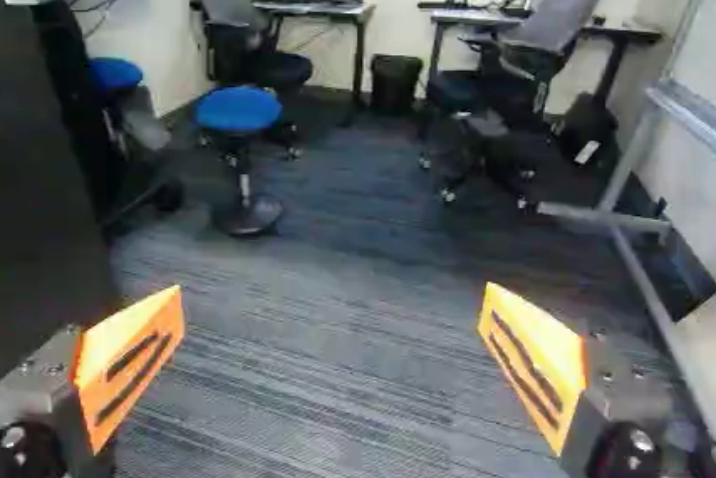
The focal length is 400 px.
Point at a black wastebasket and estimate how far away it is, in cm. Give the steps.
Location: (396, 74)
Edges: (396, 56), (396, 114)
Span in the image = 114 − 56 = 58 px
Physical span ≈ 41.8 cm
Distance = focal length × physical span / span in the image = 400 × 41.8 / 58 = 288.3 cm
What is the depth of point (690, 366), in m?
1.14
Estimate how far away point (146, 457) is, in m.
0.97
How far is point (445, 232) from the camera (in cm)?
178.8
